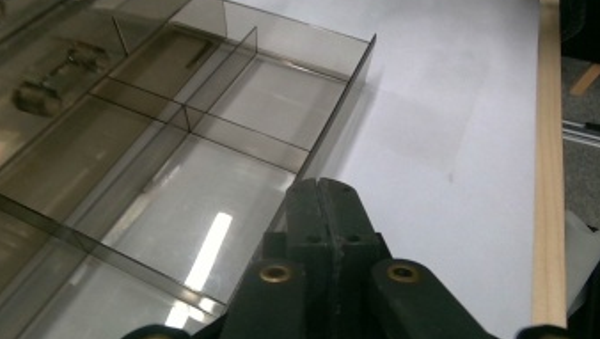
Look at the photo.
the surface at (105,66) depth from viewpoint ... 14.8 centimetres
nearer of the surface at (196,265) and the surface at (325,52) ... the surface at (196,265)
camera-to-surface at (473,61) distance ... 24.4 centimetres
the surface at (586,87) depth estimate ... 142.1 centimetres
nearest to cam (the surface at (363,23)|the surface at (552,270)) ... the surface at (552,270)
